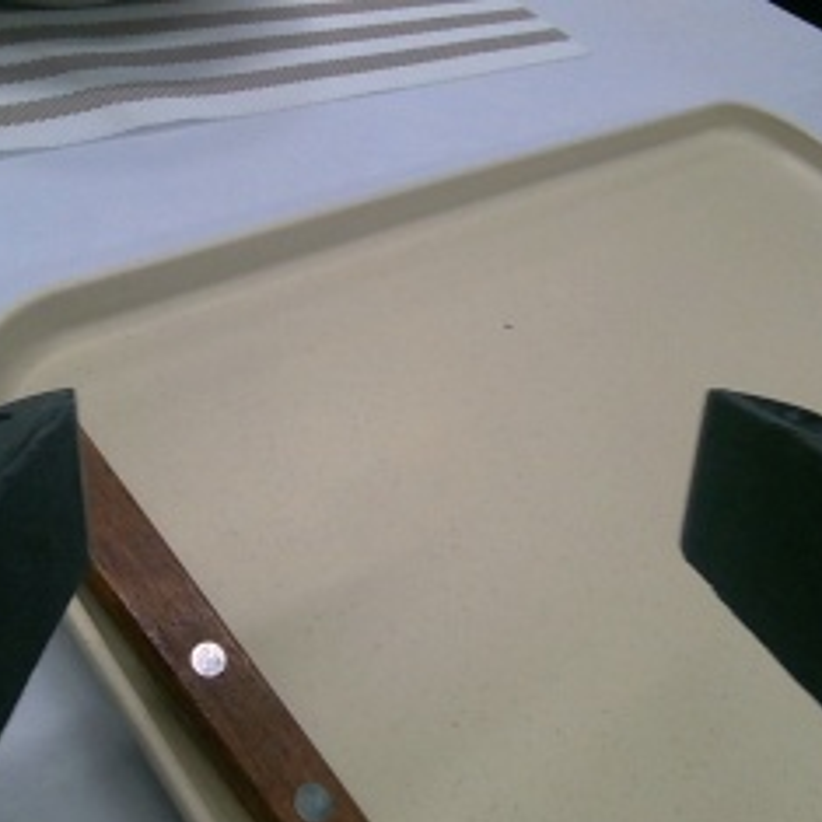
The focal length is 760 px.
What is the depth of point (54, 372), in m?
0.169
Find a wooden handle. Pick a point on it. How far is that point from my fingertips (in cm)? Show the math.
Where the fingertips would meet: pixel (375, 433), depth ≈ 11.2 cm
Wooden handle: pixel (288, 792), depth ≈ 11.5 cm
Forward = object depth − fingertip depth = 11.5 − 11.2 = 0.3 cm
Right of the fingertips ≈ -1.3 cm
Down from the fingertips ≈ 5.4 cm
Straight-line distance = √(forward² + right² + down²) = √(0.3² + (-1.3)² + 5.4²) = 5.6 cm
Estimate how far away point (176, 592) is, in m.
0.131
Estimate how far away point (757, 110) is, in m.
0.345
